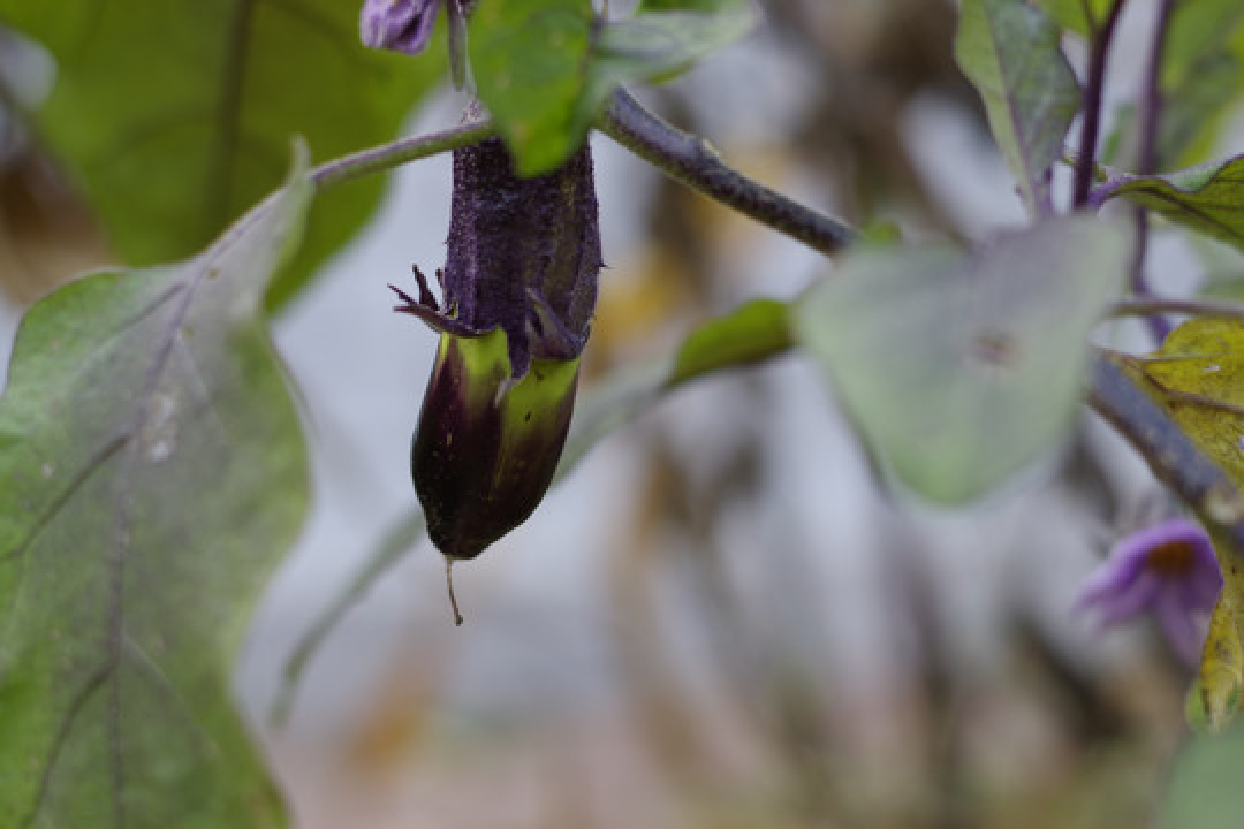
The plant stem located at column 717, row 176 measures 0.7 cm across.
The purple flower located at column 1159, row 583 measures 3.7 cm across.
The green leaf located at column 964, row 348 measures 5.0 cm across.
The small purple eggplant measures 3.8 cm across.
